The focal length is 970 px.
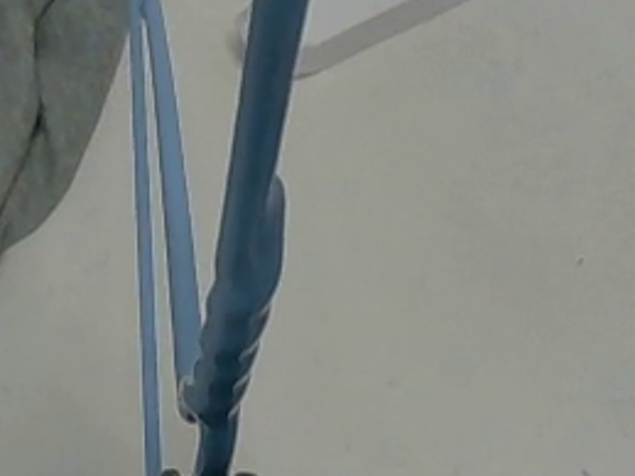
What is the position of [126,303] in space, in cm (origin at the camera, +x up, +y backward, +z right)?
(-2.6, -37.9, -7.6)

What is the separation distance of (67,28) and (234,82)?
7.2 centimetres

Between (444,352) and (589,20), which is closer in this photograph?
(444,352)

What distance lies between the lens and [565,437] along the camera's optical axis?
348 millimetres

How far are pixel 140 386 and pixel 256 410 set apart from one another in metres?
0.05

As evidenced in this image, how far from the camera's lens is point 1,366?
0.37 meters

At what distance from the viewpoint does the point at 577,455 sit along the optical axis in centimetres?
34.6

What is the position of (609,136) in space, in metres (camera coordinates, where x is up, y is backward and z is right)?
(0.038, -0.391, 0.111)

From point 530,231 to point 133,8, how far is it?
0.631 feet

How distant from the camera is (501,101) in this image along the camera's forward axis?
40.0 centimetres

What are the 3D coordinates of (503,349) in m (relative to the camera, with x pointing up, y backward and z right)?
(-0.042, -0.362, 0.068)

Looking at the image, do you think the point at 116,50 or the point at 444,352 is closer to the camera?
the point at 444,352

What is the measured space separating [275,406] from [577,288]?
120 millimetres

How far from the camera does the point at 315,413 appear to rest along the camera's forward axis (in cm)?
35.8

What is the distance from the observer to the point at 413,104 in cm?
40.2

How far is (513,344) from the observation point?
36.3 cm

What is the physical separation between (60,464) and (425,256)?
162mm

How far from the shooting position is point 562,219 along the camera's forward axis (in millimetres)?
379

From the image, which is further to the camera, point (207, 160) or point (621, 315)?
point (207, 160)

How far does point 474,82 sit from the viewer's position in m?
0.40

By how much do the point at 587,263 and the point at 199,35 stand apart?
0.19 metres
